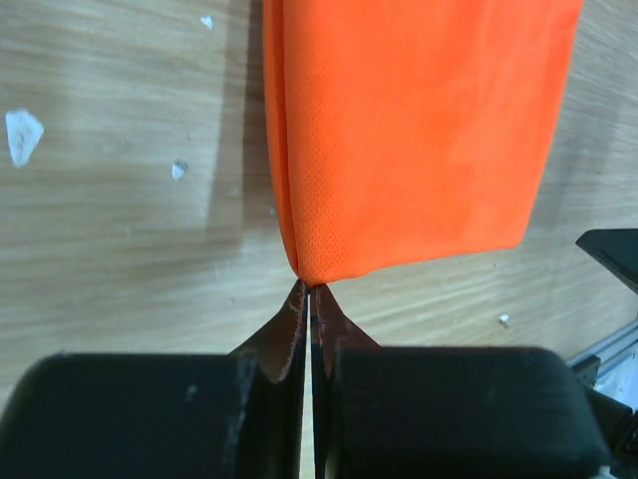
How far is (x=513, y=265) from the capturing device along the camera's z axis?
12.76 inches

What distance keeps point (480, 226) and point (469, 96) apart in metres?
0.068

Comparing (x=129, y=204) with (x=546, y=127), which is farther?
(x=546, y=127)

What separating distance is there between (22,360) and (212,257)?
0.073m

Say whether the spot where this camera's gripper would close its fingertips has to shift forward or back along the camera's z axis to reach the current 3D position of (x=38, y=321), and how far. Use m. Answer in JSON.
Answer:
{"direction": "back", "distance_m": 0.018}

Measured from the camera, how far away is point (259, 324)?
18.6cm

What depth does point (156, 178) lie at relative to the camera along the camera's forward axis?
14.2cm

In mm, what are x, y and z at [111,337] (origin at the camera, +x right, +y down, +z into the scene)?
(-79, 36, 147)

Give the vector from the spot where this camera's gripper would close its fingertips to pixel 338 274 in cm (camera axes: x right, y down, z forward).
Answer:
(1.0, -0.6, 0.0)

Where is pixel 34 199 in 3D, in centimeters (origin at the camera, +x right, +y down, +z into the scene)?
(-9.0, -1.3, 12.2)

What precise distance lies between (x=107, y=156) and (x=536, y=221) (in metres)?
0.323

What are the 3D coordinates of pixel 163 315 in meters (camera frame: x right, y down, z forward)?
(-0.063, 0.030, 0.157)

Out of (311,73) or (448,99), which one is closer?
(311,73)

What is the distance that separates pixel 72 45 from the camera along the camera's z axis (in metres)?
0.117

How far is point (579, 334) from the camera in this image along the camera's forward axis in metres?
0.473

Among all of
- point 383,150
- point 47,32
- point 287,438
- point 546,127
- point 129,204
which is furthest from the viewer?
point 546,127

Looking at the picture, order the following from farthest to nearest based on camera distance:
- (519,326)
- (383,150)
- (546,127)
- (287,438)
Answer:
1. (519,326)
2. (546,127)
3. (383,150)
4. (287,438)

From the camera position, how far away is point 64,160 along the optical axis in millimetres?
124

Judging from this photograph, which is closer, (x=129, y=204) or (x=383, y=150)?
(x=129, y=204)

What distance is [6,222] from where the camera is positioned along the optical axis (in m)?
0.119

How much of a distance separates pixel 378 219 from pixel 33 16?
0.130 meters

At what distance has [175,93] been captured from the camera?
5.44 inches

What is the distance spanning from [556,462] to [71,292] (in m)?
0.148

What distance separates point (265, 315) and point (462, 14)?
171 mm

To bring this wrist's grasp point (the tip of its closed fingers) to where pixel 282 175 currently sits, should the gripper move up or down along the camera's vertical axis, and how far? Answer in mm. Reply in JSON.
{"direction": "up", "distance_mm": 43}

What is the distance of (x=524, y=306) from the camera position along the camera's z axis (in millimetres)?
358

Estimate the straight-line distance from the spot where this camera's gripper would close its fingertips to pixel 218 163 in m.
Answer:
0.061
